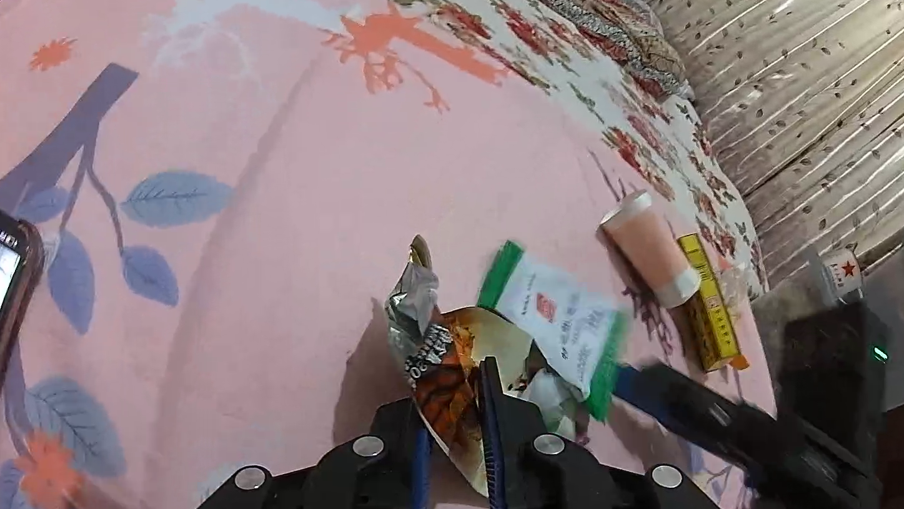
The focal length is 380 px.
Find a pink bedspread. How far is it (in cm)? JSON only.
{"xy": [229, 139], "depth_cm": 14.4}
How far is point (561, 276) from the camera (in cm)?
22.4
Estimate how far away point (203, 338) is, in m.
0.108
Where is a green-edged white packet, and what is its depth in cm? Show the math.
Position in the image: (576, 326)
Edge pixels: (497, 255), (616, 371)
Size in pixels = √((616 - 497)² + (371 - 255)²) = 166 px
Physical size ≈ 8.9 cm
Distance from the camera = focal length · physical size / size in pixels = 380 · 8.9 / 166 = 20.4 cm
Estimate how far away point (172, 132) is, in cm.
12.6
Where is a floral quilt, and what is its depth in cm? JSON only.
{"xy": [660, 137], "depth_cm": 99.2}
